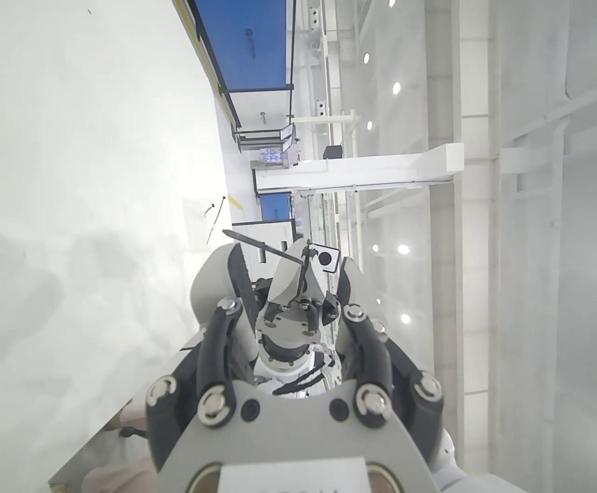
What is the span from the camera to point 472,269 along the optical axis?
3.298m

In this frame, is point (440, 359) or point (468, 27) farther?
point (440, 359)

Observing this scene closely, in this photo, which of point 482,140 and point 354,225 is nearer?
point 482,140

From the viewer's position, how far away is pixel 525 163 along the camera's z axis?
2.756 m

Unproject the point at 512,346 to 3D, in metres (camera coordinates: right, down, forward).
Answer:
(3.308, 1.323, 3.146)

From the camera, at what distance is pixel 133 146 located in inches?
9.36

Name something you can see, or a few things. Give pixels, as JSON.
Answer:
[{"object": "thin black zip tie", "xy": [261, 246]}]

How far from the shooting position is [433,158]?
3.392 m

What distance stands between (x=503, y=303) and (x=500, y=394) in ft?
5.252

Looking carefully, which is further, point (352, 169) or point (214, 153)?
point (352, 169)

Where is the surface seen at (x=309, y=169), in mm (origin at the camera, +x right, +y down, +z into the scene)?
(246, -1692, 3904)

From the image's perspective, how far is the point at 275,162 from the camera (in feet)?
13.076

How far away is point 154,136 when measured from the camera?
0.924ft

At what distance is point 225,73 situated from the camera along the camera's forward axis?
2320 millimetres

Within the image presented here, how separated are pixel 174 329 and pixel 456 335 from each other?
4.628 metres

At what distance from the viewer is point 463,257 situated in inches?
128.82

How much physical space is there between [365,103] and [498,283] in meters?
4.597

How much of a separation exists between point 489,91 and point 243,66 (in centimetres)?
347.2
